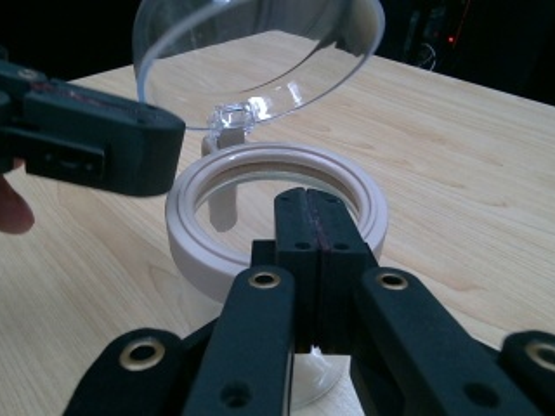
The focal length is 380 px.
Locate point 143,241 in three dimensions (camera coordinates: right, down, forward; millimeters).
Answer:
(-88, 22, 245)

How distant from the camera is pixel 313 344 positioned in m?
0.08

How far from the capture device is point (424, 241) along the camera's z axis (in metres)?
0.25

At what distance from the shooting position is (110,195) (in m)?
0.28

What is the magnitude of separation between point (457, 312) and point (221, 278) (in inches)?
6.43

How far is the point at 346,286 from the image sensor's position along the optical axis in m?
0.08

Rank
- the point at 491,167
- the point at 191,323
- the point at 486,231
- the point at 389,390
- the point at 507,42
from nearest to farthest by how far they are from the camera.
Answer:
the point at 389,390, the point at 191,323, the point at 486,231, the point at 491,167, the point at 507,42

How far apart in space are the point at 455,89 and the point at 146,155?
18.12 inches

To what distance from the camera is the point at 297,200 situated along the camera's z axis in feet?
0.36

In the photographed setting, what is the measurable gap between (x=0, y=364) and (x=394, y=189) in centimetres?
27.0

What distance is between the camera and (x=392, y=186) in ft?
0.99

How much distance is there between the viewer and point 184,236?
0.12m

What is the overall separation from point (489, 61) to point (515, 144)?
52.28 inches

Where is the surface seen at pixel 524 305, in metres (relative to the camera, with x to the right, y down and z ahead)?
(0.141, 0.056, 0.216)

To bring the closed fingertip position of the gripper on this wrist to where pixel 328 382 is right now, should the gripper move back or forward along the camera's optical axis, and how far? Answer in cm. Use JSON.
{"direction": "forward", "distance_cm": 5.8}

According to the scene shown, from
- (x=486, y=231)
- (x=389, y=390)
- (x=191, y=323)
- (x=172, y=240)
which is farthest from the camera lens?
(x=486, y=231)

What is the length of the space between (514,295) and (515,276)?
0.056 ft

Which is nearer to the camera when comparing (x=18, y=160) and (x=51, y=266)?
(x=18, y=160)

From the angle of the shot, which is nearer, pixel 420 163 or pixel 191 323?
pixel 191 323

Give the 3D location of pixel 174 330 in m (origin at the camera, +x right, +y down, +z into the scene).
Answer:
(-0.054, 0.064, 0.195)

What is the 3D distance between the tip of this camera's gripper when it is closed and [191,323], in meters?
0.11

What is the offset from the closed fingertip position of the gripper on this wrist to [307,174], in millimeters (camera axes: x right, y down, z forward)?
(5, -21, 50)

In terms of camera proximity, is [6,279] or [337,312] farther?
[6,279]

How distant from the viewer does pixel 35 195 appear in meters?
0.28

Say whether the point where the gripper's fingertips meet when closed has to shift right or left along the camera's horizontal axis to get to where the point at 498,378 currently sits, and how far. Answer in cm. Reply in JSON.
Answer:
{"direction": "right", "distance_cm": 2.2}

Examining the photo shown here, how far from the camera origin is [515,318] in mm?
209

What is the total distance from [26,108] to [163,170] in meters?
0.04
